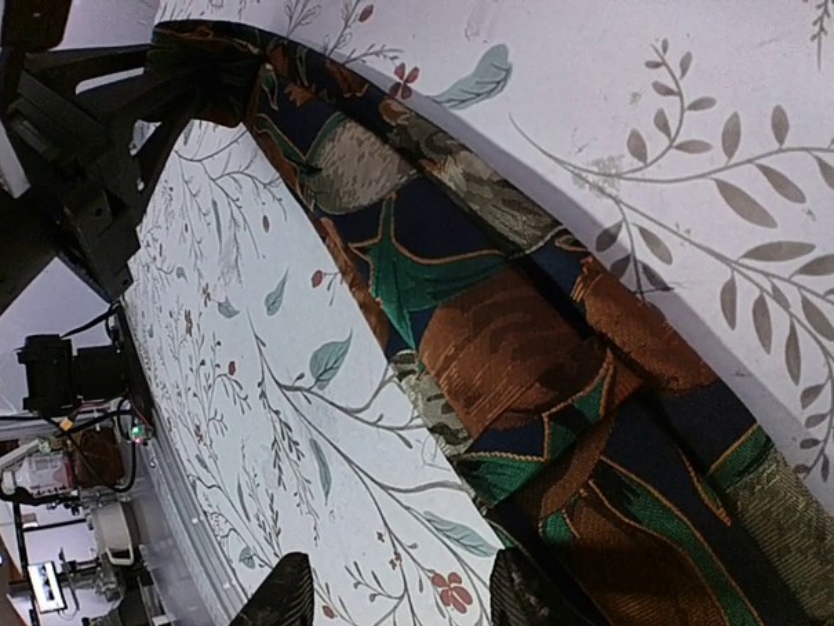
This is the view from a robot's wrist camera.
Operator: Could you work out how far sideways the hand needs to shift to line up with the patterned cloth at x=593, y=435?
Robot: 1.4 inches right
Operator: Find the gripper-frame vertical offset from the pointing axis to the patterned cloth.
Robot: 1.3 inches up
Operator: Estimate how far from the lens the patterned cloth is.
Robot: Approximately 3.2 inches
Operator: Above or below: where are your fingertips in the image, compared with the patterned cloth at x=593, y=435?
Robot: Below
